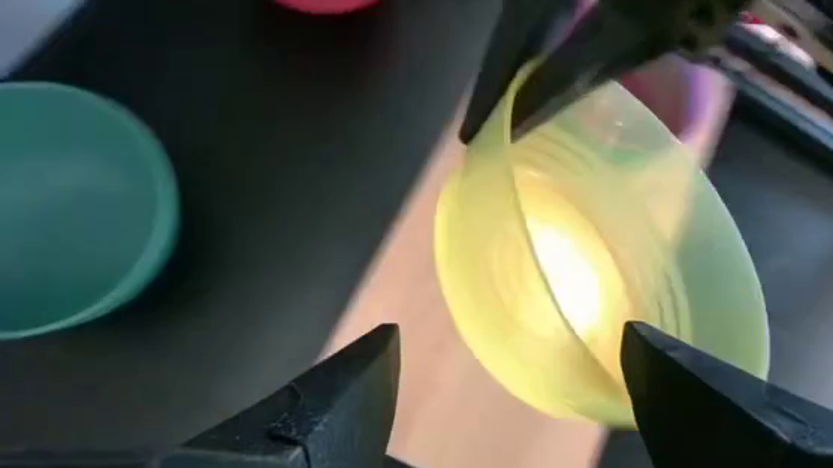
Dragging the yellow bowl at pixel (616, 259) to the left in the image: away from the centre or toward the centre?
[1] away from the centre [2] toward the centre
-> [2] toward the centre
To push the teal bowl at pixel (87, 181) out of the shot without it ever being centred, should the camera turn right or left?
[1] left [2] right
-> [2] right
